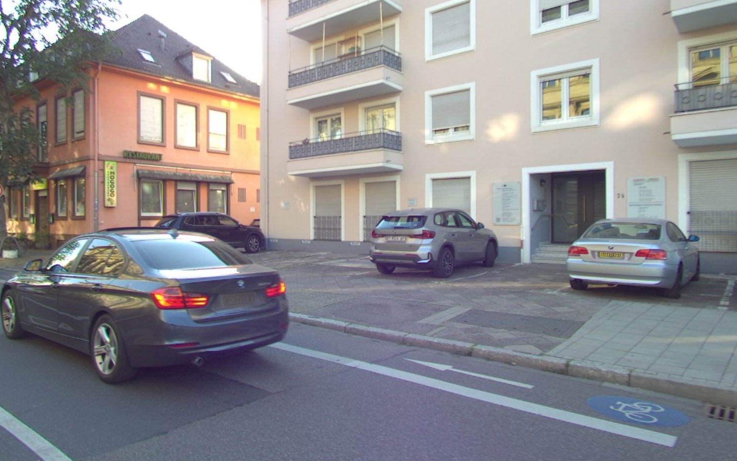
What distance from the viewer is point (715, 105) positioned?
11.2m

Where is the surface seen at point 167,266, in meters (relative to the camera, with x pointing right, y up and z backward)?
(-1.80, -0.31, -4.31)

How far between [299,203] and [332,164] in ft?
10.7

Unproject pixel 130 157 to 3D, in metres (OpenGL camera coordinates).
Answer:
(-11.26, 3.35, -22.59)

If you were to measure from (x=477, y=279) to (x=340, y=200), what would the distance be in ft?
27.5

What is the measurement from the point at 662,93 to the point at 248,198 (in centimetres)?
2125

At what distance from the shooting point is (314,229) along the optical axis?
19.6 m

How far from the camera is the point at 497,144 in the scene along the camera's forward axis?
15.2 metres

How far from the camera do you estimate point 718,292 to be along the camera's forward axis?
9.79 meters

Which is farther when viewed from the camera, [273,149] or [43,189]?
[43,189]

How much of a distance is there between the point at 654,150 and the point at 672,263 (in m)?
5.35

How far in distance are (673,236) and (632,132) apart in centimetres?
475

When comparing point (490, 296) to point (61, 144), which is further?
point (61, 144)

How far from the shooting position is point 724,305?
27.5 feet

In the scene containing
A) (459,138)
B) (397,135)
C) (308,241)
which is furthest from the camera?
(308,241)

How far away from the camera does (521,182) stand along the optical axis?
14786mm

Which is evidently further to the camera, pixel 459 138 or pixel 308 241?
pixel 308 241

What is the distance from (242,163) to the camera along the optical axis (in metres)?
28.2

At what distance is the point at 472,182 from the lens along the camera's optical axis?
15651mm

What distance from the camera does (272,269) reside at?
484cm

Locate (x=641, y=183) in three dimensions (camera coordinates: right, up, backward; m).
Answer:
(6.77, 1.14, -13.07)

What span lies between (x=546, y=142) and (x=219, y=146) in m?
18.8

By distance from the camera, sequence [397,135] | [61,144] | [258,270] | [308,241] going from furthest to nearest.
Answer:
[61,144], [308,241], [397,135], [258,270]
